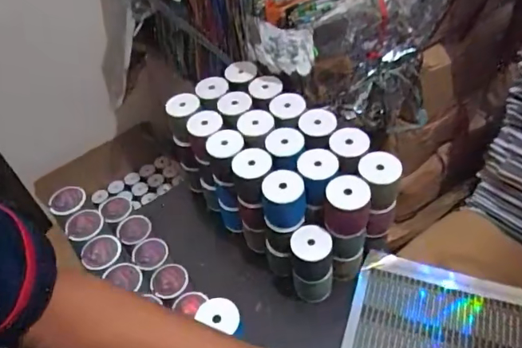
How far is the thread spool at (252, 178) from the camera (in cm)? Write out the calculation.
Endpoints: (251, 147), (251, 204)
Actual span ≈ 8.3 cm
Apparent span = 204 - 147 = 57 px
Focal length ≈ 450 px
Distance = focal length * actual span / apparent span = 450 * 8.3 / 57 = 65.5 cm
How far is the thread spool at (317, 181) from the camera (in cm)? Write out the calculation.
Endpoints: (317, 148), (317, 207)
Actual span ≈ 8.2 cm
Apparent span = 207 - 148 = 59 px
Distance = focal length * actual span / apparent span = 450 * 8.2 / 59 = 62.5 cm
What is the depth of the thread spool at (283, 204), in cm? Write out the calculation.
Endpoints: (283, 169), (283, 232)
Actual span ≈ 8.7 cm
Apparent span = 232 - 169 = 63 px
Distance = focal length * actual span / apparent span = 450 * 8.7 / 63 = 62.1 cm
